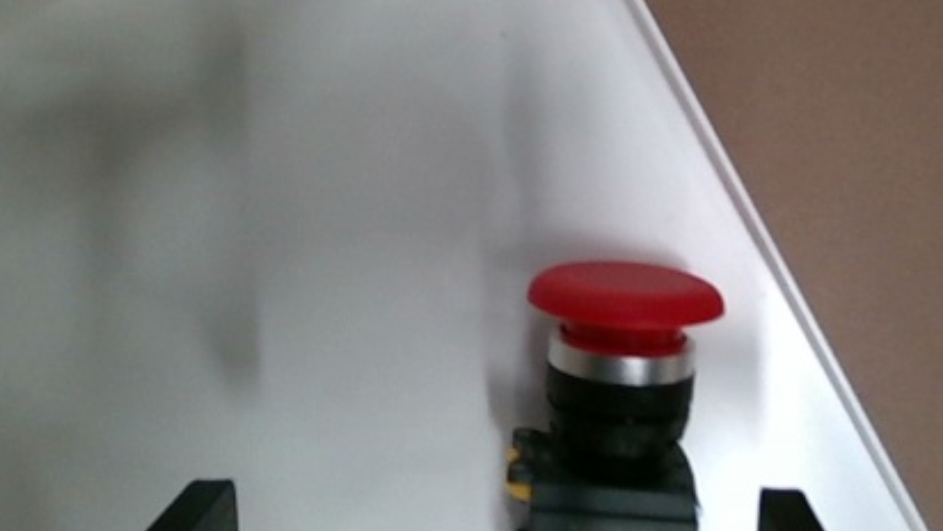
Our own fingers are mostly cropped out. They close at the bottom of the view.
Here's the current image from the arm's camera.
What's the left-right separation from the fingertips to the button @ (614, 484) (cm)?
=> 2.0 cm to the right
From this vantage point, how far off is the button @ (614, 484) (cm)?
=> ~16.8 cm
